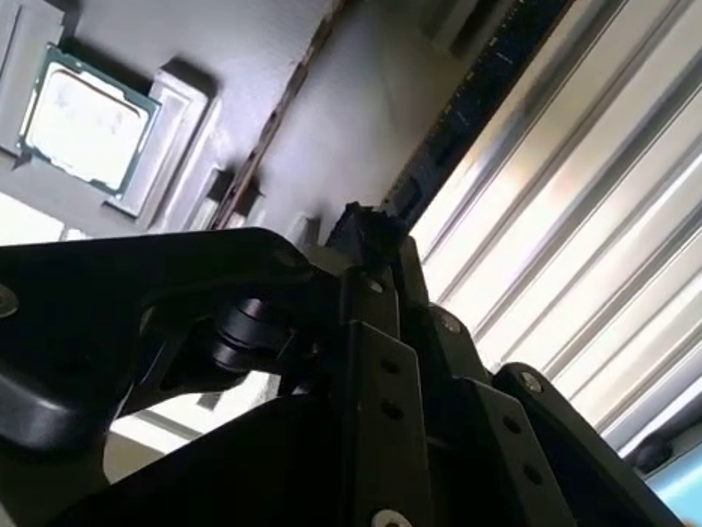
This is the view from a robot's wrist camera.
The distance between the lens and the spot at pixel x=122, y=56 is 0.193 m.
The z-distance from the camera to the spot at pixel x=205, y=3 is 0.186 m.
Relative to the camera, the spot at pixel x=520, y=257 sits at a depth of 0.231 m.
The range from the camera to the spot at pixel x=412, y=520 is 0.065 m.
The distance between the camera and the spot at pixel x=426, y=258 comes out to 0.232 m.
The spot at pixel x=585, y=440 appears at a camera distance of 0.102 m.
